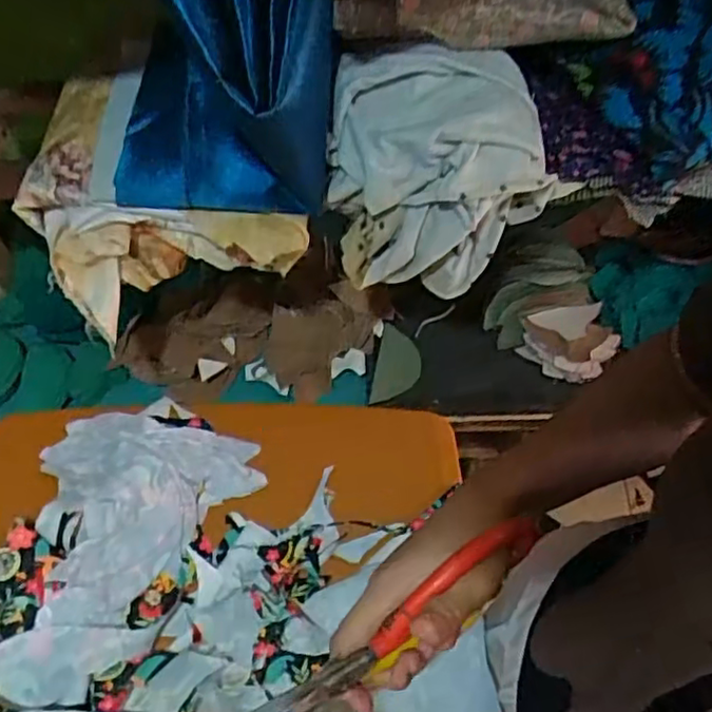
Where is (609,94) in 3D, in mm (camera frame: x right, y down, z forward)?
(216, -223, 589)

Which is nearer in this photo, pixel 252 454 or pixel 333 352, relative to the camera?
pixel 252 454

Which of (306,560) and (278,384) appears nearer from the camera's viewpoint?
(306,560)

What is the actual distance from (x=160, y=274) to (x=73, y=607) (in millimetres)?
300

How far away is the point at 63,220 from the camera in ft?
1.924

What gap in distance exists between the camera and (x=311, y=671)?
523mm

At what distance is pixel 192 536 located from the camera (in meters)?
0.599

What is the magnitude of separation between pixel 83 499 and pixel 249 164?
0.330 m

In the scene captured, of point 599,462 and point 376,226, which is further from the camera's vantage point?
point 376,226

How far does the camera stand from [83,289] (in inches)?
24.45

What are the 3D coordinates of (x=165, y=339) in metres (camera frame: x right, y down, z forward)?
(-0.232, -0.020, 0.827)

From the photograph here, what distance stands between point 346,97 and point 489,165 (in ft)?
0.434

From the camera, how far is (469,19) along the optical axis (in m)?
0.554

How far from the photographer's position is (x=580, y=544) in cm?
47.2

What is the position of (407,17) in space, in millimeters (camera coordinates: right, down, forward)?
(42, -275, 560)

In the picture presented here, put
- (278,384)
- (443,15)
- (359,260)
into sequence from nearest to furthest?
(443,15) < (359,260) < (278,384)

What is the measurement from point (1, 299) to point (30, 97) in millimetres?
249

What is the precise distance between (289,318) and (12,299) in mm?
360

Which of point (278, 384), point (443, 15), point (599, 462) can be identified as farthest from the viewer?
point (278, 384)

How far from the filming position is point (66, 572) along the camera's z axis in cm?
56.2

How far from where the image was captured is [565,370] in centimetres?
77.1

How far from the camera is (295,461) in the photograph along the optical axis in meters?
0.632

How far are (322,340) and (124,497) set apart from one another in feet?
1.001
